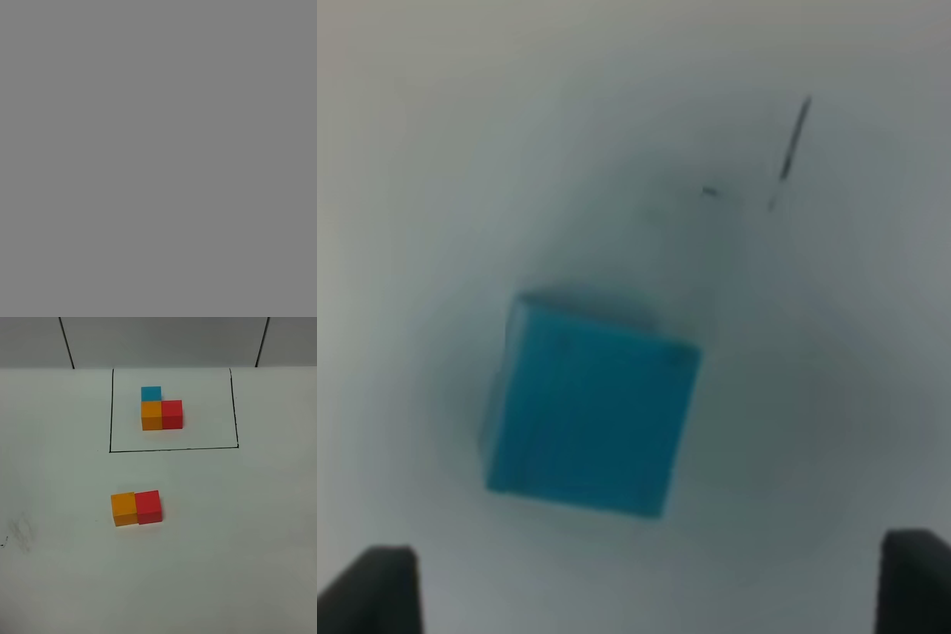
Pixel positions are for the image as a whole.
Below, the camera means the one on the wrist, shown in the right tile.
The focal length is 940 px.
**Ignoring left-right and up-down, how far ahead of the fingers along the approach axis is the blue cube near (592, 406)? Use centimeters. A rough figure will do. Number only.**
8

